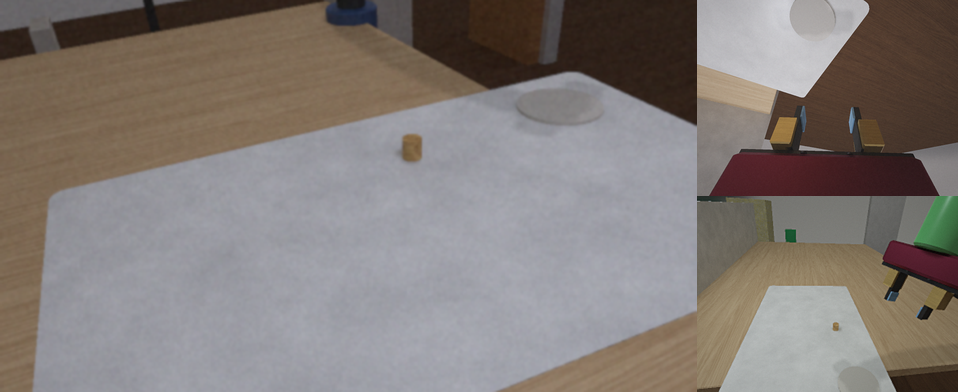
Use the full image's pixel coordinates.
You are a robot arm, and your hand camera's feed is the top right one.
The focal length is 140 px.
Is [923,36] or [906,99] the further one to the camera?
[906,99]

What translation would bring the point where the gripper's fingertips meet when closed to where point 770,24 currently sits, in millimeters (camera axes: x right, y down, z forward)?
(-124, -178, 147)

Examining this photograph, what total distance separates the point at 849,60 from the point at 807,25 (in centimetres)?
120.0

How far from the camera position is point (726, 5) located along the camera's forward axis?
0.272 m

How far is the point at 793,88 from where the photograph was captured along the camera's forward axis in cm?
49.2

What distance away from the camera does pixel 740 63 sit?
1.329 feet

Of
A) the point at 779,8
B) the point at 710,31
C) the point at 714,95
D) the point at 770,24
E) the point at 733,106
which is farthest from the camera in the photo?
the point at 733,106

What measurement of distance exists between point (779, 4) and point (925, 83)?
188.8 centimetres

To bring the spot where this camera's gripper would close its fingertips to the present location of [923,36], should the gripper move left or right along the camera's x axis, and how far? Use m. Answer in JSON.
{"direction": "right", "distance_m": 0.811}

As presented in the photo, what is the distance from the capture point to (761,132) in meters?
0.639

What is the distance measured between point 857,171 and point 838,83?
168.7 cm

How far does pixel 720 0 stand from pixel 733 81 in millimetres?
284

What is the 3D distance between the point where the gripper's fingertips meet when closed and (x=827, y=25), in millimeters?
219

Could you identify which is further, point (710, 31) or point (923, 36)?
point (923, 36)

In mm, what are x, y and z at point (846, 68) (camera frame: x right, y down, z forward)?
(216, -325, 1536)

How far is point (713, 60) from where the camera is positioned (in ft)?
1.310

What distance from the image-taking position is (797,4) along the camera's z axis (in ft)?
0.851

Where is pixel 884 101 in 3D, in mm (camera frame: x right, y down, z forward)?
(842, 45, 2038)

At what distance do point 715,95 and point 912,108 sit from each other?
240.5cm

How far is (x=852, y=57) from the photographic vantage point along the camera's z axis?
4.587ft

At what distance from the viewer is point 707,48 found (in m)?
0.364

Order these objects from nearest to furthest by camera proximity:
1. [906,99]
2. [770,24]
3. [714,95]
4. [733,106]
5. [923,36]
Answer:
[770,24], [714,95], [733,106], [923,36], [906,99]

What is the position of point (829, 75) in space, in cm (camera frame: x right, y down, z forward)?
(2.7, -27.0, 164.3)

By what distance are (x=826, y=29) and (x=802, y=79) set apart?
19.0cm

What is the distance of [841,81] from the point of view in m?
1.724

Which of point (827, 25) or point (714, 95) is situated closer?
point (827, 25)
